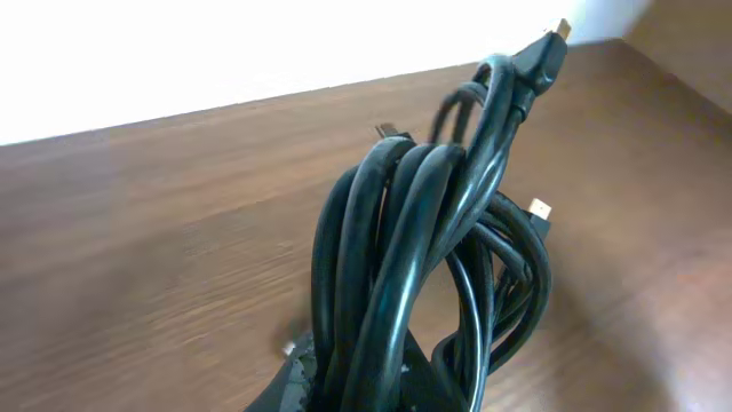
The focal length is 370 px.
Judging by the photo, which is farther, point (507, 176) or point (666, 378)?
point (507, 176)

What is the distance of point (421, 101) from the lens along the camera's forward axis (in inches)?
20.99

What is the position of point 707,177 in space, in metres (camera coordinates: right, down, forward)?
(0.530, -0.045, 0.572)

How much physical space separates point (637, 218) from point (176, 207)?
0.55 meters

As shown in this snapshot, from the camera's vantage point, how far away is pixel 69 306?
283 mm

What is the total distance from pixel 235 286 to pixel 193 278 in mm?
35

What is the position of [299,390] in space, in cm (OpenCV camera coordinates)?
(-1.1, 3.0, 6.0)

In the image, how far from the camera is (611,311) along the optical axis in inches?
15.12

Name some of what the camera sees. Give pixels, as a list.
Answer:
- cables [423,239]

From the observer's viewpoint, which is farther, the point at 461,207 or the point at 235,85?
the point at 235,85

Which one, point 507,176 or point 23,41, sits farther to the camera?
point 507,176

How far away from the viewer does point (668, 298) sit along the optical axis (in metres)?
0.41

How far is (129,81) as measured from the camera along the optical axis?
1.201ft

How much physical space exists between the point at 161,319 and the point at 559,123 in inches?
23.09

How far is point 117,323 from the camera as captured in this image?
0.28m

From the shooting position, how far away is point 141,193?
353mm

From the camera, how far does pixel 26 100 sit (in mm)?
333

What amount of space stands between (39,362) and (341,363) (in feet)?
0.99
